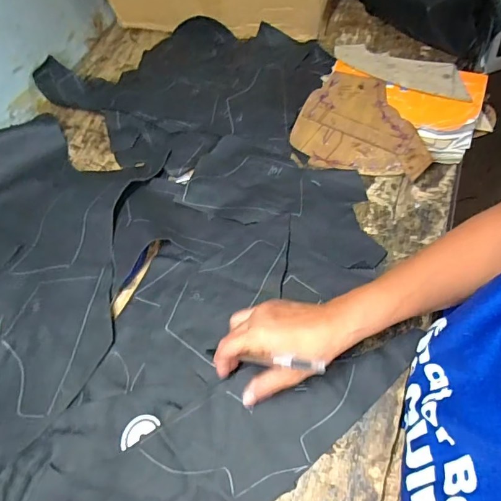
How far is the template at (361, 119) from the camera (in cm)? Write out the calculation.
Edges: (290, 143), (424, 144)
Actual size ≈ 17.5 cm
Size in the image = sqrt((424 - 290)^2 + (144 - 143)^2) = 134 px
Focal length ≈ 420 px
Depth = focal length * actual size / size in the image = 420 * 17.5 / 134 = 54.9 cm
